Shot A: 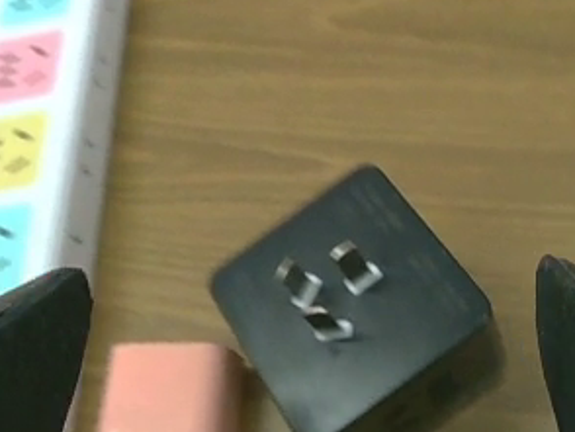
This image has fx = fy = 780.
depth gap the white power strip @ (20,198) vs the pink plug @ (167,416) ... 0.05 m
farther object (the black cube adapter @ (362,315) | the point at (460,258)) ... the point at (460,258)
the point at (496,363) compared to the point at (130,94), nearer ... the point at (496,363)
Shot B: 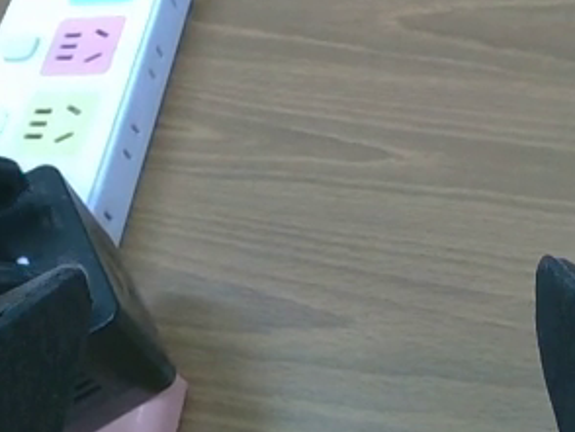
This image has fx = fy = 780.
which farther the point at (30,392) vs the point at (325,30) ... the point at (325,30)
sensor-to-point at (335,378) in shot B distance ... 0.27 m
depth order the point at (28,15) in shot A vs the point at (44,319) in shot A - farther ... the point at (28,15) in shot A
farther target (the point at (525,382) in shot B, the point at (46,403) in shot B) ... the point at (525,382) in shot B
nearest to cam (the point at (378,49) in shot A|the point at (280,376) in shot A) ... the point at (280,376) in shot A
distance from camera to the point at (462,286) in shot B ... 0.28 m
